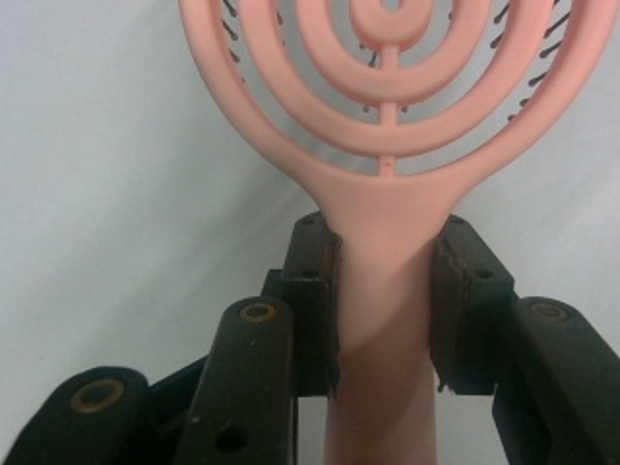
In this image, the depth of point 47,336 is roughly 17.2 cm.
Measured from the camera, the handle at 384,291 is 8.3 cm away.
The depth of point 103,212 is 17.1 cm.
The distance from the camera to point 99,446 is 5.0 cm.
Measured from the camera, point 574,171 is 14.1 cm away.
